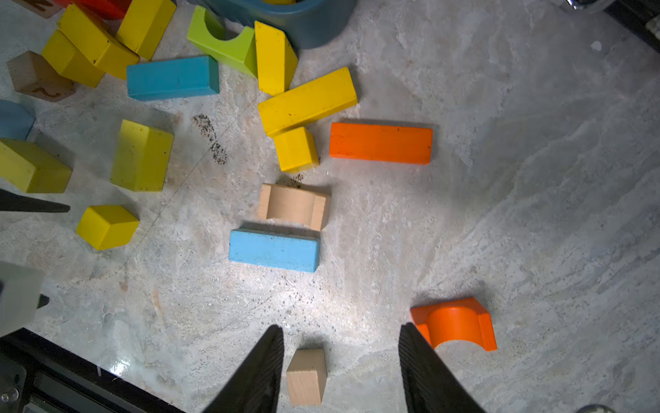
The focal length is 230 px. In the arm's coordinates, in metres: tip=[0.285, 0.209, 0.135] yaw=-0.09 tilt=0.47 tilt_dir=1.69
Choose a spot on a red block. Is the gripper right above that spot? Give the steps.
Red block: at (113, 13)
Going straight down, the gripper lands at: (348, 259)
Gap right in the picture ≈ -0.245 m
Gap up in the picture ≈ 0.233 m
Picture right, in the arm's axes = (cos(yaw), sin(yaw)) = (cos(-0.09), sin(-0.09)) = (0.996, -0.090)
Picture up, in the arm's axes = (-sin(yaw), cos(yaw)) = (0.090, 0.996)
Move = gap right × picture right + gap up × picture up = -0.245 × (0.996, -0.090) + 0.233 × (0.090, 0.996) = (-0.223, 0.254) m
New position = tip + move = (0.285, 0.209) + (-0.223, 0.254) = (0.062, 0.463) m
Distance to move = √((-0.223)² + 0.254²) = 0.338 m
Lined up (within 0.02 m)? 0.338 ≥ 0.02, so no
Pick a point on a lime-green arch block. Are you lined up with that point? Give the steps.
Lime-green arch block: at (234, 52)
Going straight down, the gripper lands at: (348, 259)
Gap right in the picture ≈ -0.100 m
Gap up in the picture ≈ 0.175 m
Picture right, in the arm's axes = (cos(yaw), sin(yaw)) = (cos(-0.09), sin(-0.09)) = (0.996, -0.090)
Picture up, in the arm's axes = (-sin(yaw), cos(yaw)) = (0.090, 0.996)
Move = gap right × picture right + gap up × picture up = -0.100 × (0.996, -0.090) + 0.175 × (0.090, 0.996) = (-0.084, 0.183) m
New position = tip + move = (0.285, 0.209) + (-0.084, 0.183) = (0.201, 0.392) m
Distance to move = √((-0.084)² + 0.183²) = 0.201 m
Lined up (within 0.02 m)? 0.201 ≥ 0.02, so no
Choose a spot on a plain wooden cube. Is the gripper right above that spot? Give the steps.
Plain wooden cube: at (306, 372)
Going straight down, the gripper lands at: (348, 259)
Gap right in the picture ≈ -0.036 m
Gap up in the picture ≈ -0.090 m
Picture right, in the arm's axes = (cos(yaw), sin(yaw)) = (cos(-0.09), sin(-0.09)) = (0.996, -0.090)
Picture up, in the arm's axes = (-sin(yaw), cos(yaw)) = (0.090, 0.996)
Move = gap right × picture right + gap up × picture up = -0.036 × (0.996, -0.090) + (-0.090) × (0.090, 0.996) = (-0.044, -0.086) m
New position = tip + move = (0.285, 0.209) + (-0.044, -0.086) = (0.241, 0.123) m
Distance to move = √((-0.044)² + (-0.086)²) = 0.097 m
Lined up (within 0.02 m)? 0.097 ≥ 0.02, so no
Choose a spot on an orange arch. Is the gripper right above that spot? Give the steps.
Orange arch: at (454, 320)
Going straight down, the gripper lands at: (348, 259)
Gap right in the picture ≈ 0.095 m
Gap up in the picture ≈ -0.046 m
Picture right, in the arm's axes = (cos(yaw), sin(yaw)) = (cos(-0.09), sin(-0.09)) = (0.996, -0.090)
Picture up, in the arm's axes = (-sin(yaw), cos(yaw)) = (0.090, 0.996)
Move = gap right × picture right + gap up × picture up = 0.095 × (0.996, -0.090) + (-0.046) × (0.090, 0.996) = (0.090, -0.054) m
New position = tip + move = (0.285, 0.209) + (0.090, -0.054) = (0.375, 0.155) m
Distance to move = √(0.090² + (-0.054)²) = 0.105 m
Lined up (within 0.02 m)? 0.105 ≥ 0.02, so no
